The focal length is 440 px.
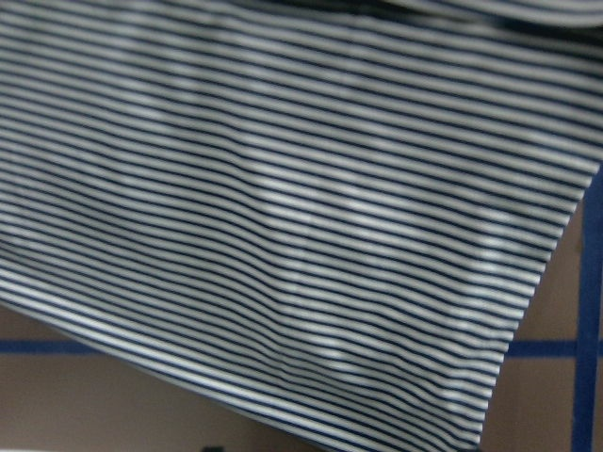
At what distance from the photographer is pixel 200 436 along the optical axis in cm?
29.0

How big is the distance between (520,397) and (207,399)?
0.189 metres

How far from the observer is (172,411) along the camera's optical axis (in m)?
0.291

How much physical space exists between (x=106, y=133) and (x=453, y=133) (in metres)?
0.194

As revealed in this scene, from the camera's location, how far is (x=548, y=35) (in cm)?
19.6

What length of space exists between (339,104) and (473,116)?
65 millimetres

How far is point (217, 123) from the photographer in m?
0.240

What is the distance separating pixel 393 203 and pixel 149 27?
16.3 cm

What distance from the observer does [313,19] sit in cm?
21.5

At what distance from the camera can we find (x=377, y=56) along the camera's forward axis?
213mm

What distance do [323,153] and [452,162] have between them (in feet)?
0.213

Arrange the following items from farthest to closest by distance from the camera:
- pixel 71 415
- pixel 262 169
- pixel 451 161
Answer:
pixel 71 415 → pixel 262 169 → pixel 451 161

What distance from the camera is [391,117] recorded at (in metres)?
0.217

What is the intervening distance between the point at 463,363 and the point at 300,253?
0.348ft

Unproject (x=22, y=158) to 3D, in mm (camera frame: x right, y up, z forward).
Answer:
(-176, 41, 272)

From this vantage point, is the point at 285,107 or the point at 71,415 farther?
the point at 71,415

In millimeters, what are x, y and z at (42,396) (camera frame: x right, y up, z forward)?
(-186, -123, 310)

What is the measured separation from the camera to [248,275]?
0.257m

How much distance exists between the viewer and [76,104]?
0.843 feet

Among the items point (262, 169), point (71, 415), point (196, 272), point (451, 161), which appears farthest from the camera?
point (71, 415)

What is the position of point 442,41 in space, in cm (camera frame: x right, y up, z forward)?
(6.6, 8.6, 20.5)

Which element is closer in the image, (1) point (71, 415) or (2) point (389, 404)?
(2) point (389, 404)
